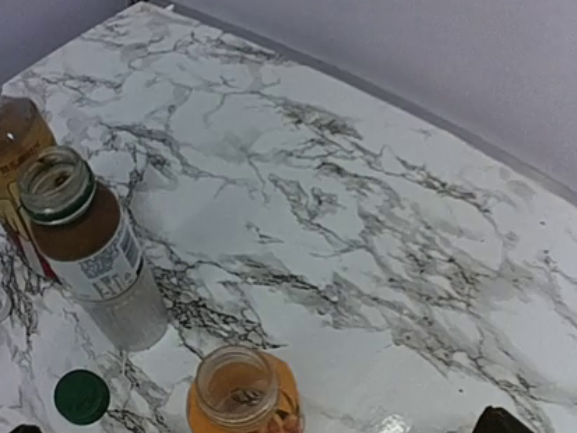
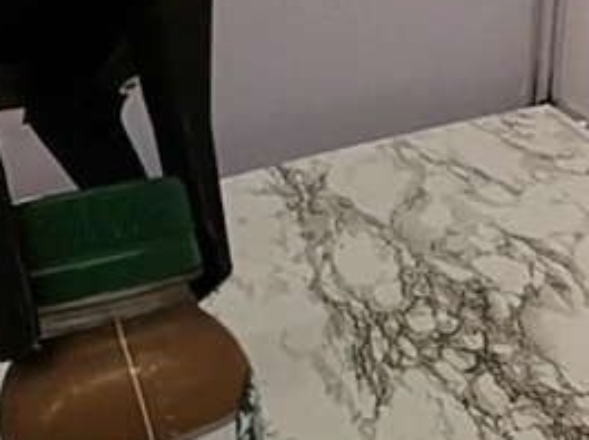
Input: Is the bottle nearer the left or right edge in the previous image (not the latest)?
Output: left
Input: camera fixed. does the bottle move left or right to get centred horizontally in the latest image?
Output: right
